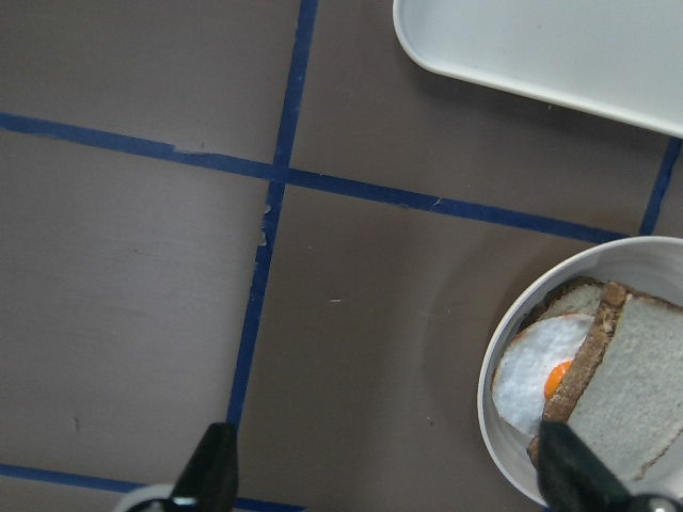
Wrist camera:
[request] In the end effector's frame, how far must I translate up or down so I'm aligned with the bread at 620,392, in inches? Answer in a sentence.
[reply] Go 1.5 in down.
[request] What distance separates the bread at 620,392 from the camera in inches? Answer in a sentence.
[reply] The distance between the camera and the bread at 620,392 comes out to 11.6 in.
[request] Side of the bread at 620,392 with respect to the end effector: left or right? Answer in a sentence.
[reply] The bread at 620,392 lies to the gripper's right.
